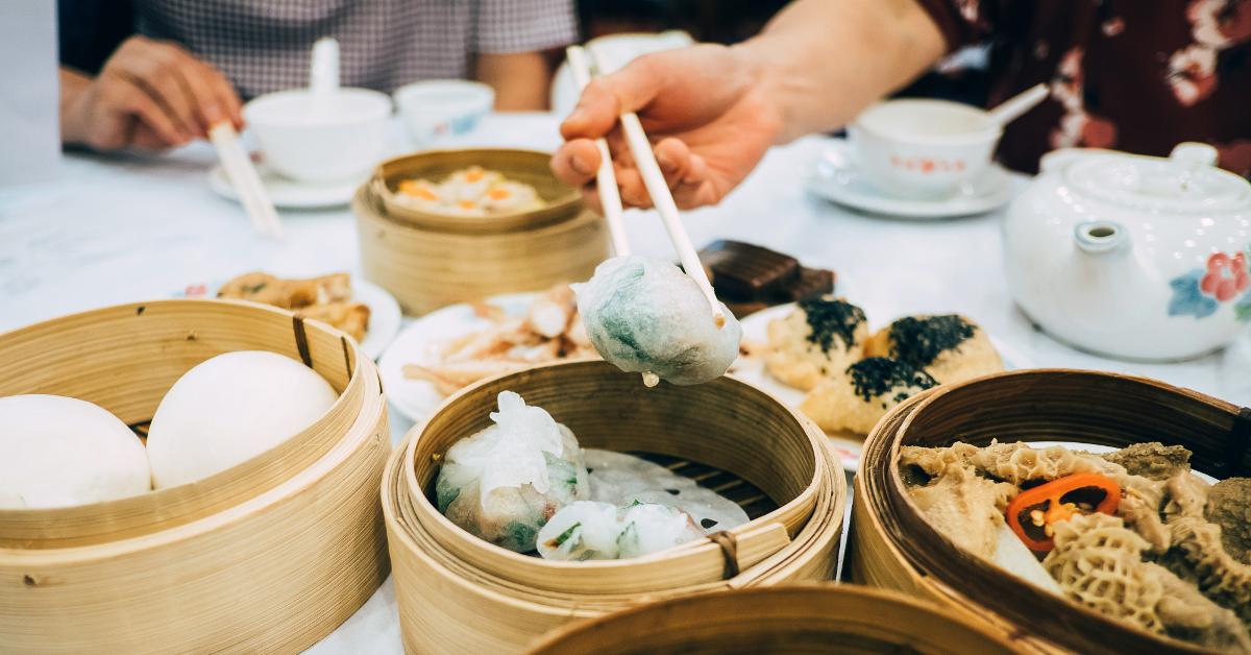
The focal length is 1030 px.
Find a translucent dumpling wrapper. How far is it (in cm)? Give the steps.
Location: (614, 531)
Edge pixels: (538, 537), (698, 526)
Size in the image = √((698 − 538)² + (537 − 526)²) = 160 px
Physical size ≈ 5.8 cm
Depth = focal length × physical size ÷ size in the image = 1030 × 5.8 ÷ 160 = 37.3 cm
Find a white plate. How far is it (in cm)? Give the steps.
Location: (795, 396)
Edge pixels: (738, 361), (1026, 366)
Size in the image = √((1026 − 738)² + (366 − 361)²) = 288 px
Physical size ≈ 15.4 cm
Depth = focal length × physical size ÷ size in the image = 1030 × 15.4 ÷ 288 = 55.1 cm
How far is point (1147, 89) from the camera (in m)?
0.779
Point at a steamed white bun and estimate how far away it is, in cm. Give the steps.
Location: (232, 413)
Edge pixels: (148, 454), (320, 375)
Size in the image = √((320 − 148)² + (454 − 375)²) = 189 px
Physical size ≈ 7.4 cm
Depth = focal length × physical size ÷ size in the image = 1030 × 7.4 ÷ 189 = 40.3 cm
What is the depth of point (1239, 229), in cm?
50.9
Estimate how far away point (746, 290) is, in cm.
61.2
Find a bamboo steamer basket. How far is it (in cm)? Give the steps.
Location: (473, 243)
Edge pixels: (361, 236), (606, 233)
Size in the image = √((606 − 361)² + (236 − 233)²) = 245 px
Physical size ≈ 15.4 cm
Depth = focal length × physical size ÷ size in the image = 1030 × 15.4 ÷ 245 = 64.7 cm
